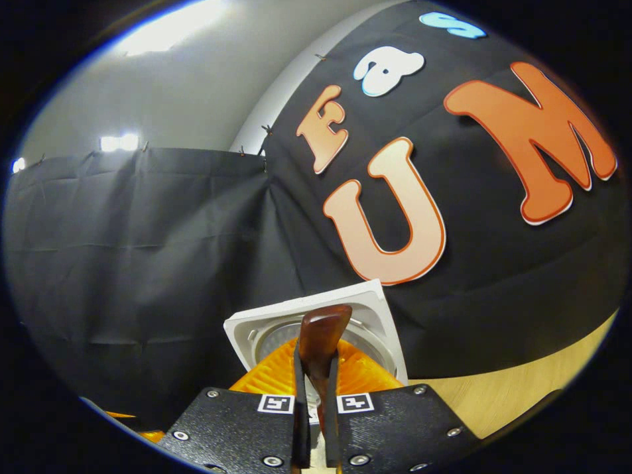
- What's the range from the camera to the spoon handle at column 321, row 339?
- 9.8 cm.
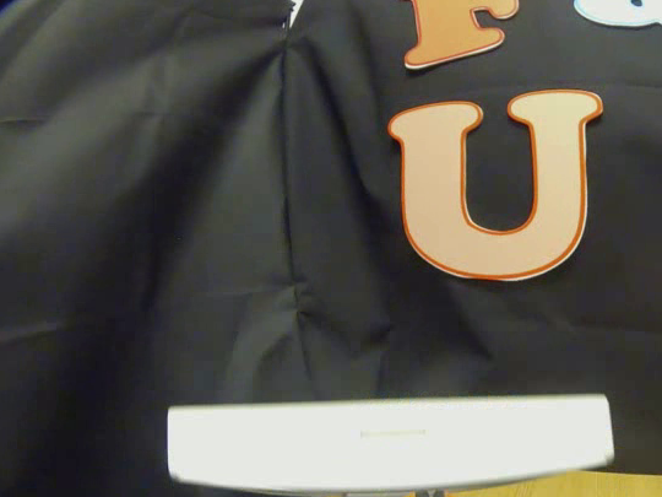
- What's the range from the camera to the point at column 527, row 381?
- 52.3 cm.
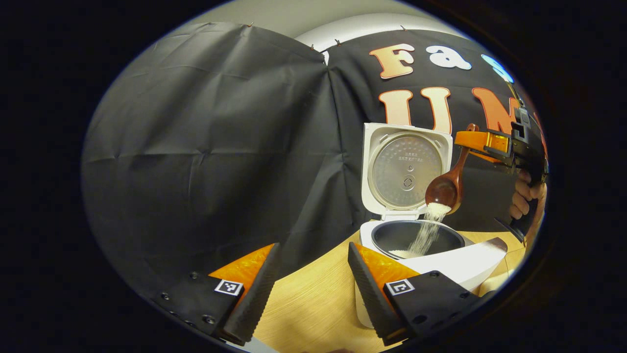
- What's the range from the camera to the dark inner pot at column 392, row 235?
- 34.3 cm.
